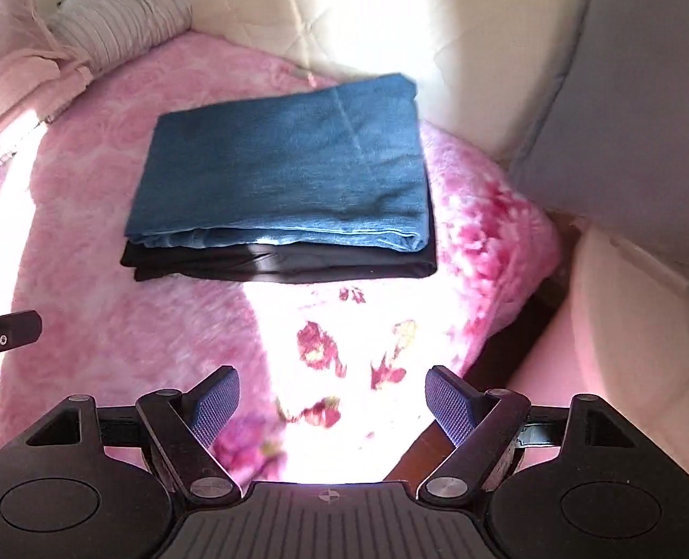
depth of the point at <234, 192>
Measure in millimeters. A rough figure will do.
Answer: 392 millimeters, roughly.
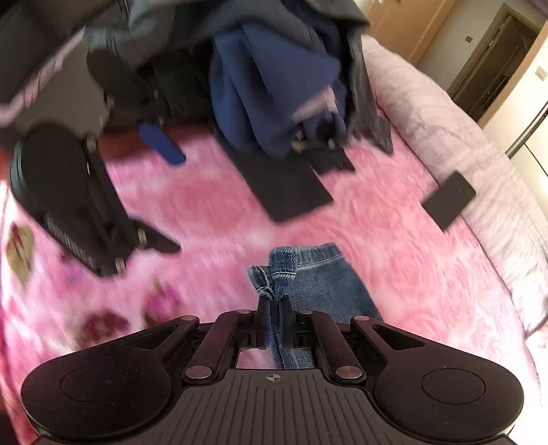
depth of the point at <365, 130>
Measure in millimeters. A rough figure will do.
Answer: 468 millimeters, roughly.
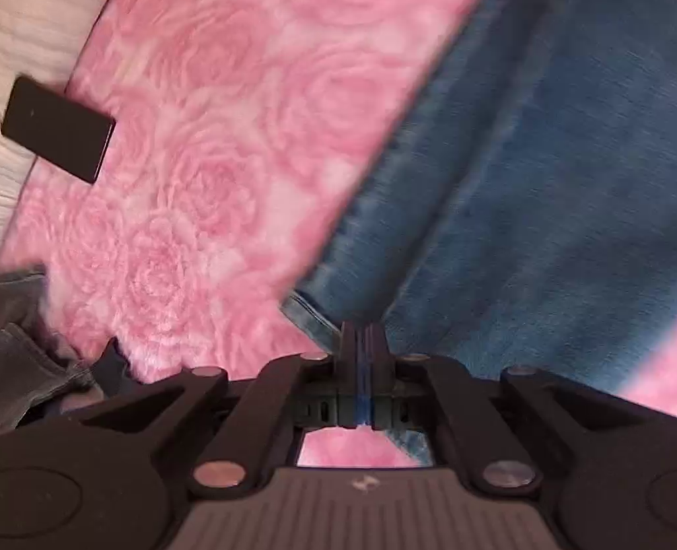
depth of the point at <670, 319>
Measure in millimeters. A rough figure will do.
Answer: 237 millimeters, roughly.
